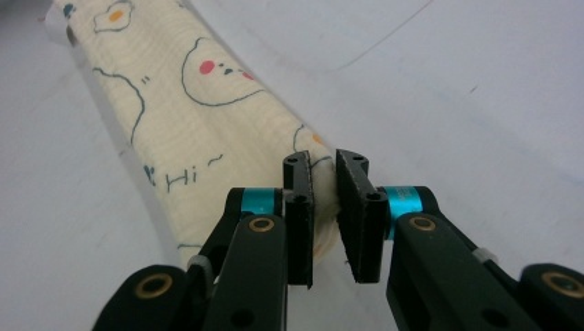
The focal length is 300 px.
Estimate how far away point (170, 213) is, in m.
0.130
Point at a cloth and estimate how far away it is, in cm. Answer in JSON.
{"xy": [214, 134], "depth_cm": 13.5}
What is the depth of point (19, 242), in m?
0.167
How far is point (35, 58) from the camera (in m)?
0.239
